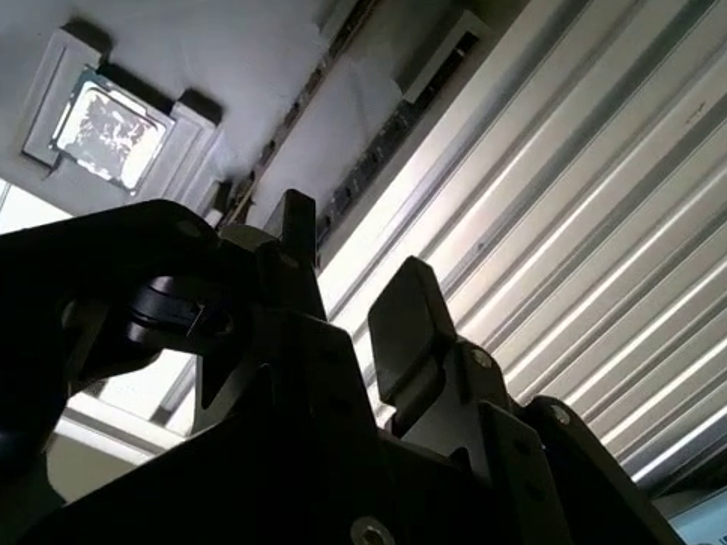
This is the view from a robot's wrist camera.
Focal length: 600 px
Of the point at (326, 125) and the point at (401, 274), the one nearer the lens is the point at (401, 274).
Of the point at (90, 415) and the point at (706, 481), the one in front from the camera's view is the point at (90, 415).
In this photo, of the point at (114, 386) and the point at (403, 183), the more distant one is the point at (114, 386).
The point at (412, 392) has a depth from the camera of 12.5cm.
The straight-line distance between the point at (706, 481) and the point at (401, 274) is 32.0cm.
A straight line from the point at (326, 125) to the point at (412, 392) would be 14.0cm long.
